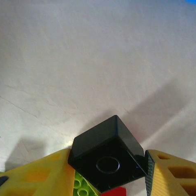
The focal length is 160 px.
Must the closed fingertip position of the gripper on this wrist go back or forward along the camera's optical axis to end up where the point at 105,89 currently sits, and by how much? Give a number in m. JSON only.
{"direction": "forward", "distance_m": 0.094}

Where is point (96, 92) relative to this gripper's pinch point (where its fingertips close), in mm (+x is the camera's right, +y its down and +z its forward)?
(-9, -42, 96)

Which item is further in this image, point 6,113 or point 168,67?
point 6,113

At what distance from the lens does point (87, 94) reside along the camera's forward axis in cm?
19.1

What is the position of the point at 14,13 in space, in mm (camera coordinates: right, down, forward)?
(-92, -94, 182)

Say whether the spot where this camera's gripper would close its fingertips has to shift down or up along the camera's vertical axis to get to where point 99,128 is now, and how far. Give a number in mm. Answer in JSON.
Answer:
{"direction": "up", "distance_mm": 17}

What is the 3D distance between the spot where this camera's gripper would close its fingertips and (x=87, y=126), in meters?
0.109

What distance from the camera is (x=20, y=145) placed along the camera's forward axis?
0.218 m

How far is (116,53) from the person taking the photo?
0.578 feet

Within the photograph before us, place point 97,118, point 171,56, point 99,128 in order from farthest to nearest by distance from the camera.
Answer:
1. point 97,118
2. point 171,56
3. point 99,128

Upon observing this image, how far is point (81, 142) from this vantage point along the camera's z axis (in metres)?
0.093

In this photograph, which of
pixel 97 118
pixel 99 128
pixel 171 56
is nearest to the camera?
pixel 99 128

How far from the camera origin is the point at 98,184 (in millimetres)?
92

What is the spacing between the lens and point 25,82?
198 millimetres

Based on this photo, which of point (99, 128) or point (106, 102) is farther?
point (106, 102)

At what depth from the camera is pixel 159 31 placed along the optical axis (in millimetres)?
165

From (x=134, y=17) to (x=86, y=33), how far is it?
0.175 feet

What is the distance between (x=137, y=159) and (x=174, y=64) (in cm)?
12.7

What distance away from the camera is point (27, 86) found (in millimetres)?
198

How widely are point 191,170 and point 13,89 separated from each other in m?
0.201

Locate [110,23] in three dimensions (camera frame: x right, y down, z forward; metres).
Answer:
(0.013, -0.080, 0.170)

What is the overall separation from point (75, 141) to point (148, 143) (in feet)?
0.411

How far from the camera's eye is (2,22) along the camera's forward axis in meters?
0.186

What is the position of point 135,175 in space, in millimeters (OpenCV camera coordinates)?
(21, 43, 86)

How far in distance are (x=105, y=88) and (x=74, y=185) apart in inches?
4.85

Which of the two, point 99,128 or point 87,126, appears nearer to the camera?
point 99,128

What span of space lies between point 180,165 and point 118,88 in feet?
0.406
